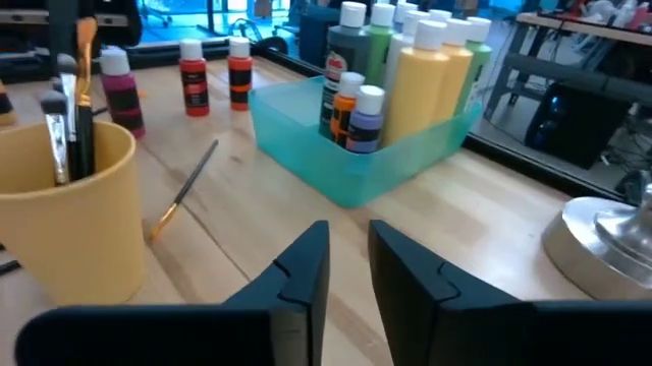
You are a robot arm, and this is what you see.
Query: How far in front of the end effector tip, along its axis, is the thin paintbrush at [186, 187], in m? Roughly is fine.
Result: ~0.21 metres
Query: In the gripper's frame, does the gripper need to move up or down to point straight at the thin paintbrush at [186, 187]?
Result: Down
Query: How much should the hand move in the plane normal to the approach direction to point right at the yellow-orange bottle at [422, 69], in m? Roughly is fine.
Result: Right by 0.08 metres; up by 0.04 metres
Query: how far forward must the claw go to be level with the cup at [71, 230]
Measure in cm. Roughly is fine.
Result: ~5 centimetres
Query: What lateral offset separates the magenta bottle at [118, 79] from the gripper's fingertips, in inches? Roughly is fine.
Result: Left by 9 inches
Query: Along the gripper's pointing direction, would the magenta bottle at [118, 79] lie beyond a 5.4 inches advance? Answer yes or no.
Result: Yes
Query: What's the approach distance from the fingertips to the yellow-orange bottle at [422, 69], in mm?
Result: ~240 millimetres
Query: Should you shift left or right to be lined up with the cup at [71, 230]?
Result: Left
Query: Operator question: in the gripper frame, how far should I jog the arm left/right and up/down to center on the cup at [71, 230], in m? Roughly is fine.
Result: Left by 0.14 metres; down by 0.03 metres
